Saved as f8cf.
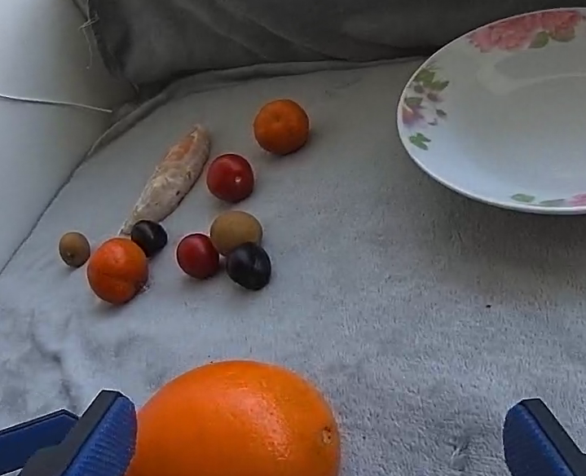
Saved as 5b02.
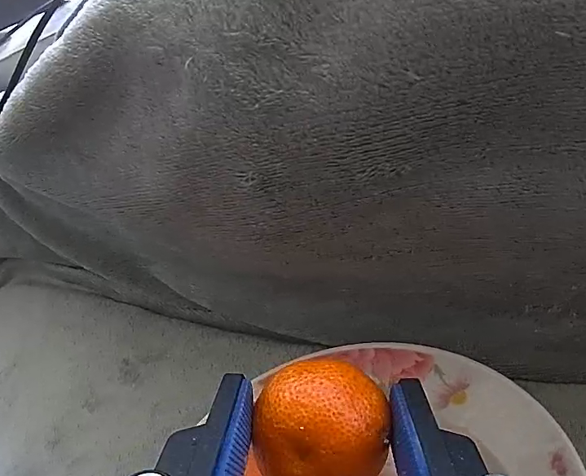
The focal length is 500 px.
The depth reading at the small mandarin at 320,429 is 106 mm.
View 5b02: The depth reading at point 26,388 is 315 mm.
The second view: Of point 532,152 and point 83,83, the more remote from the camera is point 83,83.
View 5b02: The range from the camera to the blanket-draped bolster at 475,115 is 121 mm.
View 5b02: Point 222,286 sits 260 mm from the camera.
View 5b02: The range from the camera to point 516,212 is 141 mm.
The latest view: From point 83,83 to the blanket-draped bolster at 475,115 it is 130 mm.
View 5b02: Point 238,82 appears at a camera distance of 138 mm.
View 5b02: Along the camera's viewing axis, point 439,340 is 214 mm out.
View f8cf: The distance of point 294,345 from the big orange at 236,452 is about 88 mm.
